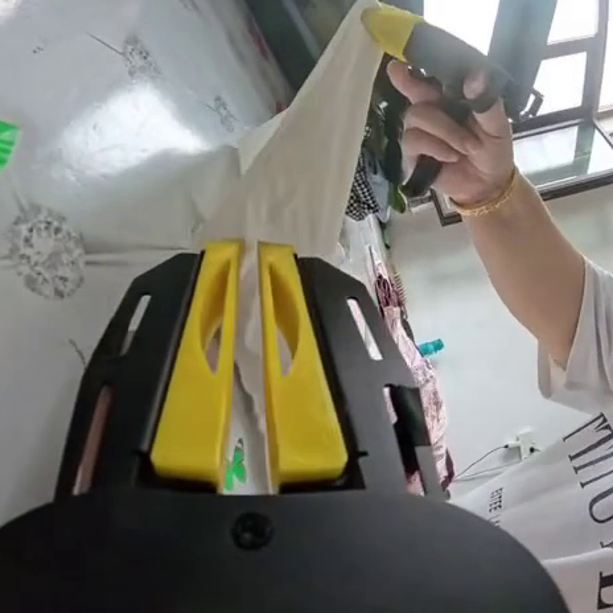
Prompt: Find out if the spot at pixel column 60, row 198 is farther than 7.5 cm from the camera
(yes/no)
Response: yes

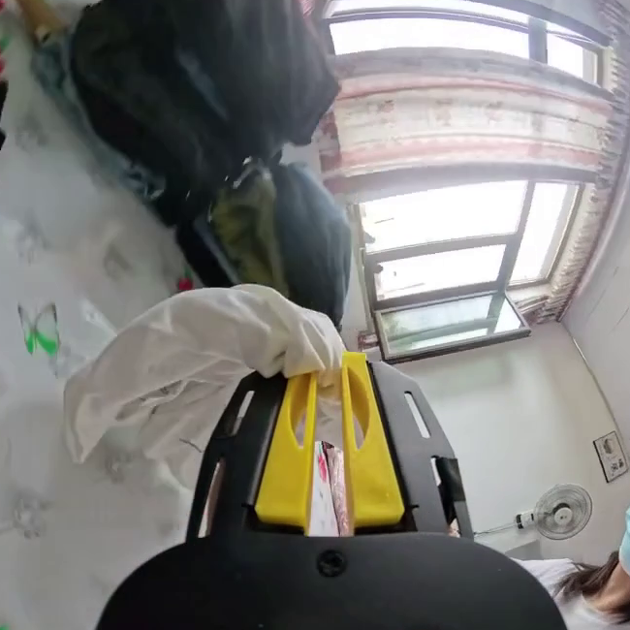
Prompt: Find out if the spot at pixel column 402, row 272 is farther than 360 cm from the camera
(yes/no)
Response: no

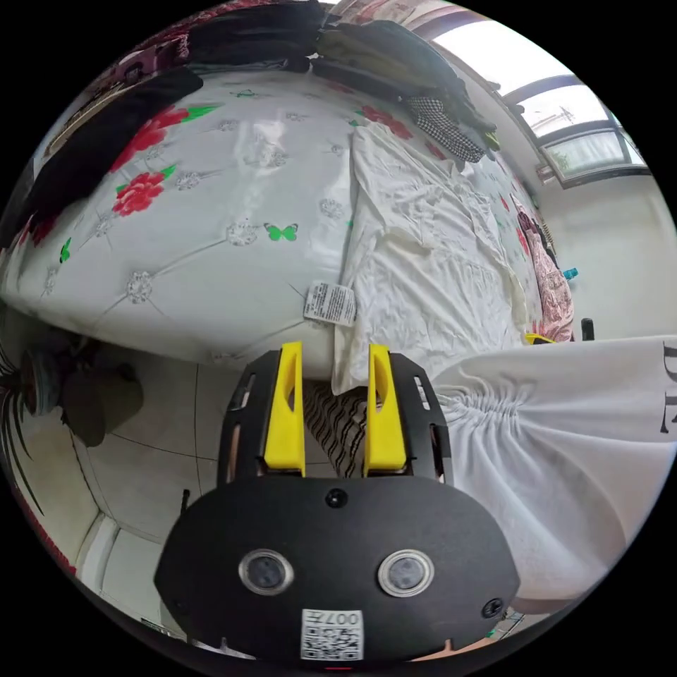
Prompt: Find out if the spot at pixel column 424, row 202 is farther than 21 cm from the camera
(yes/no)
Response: yes

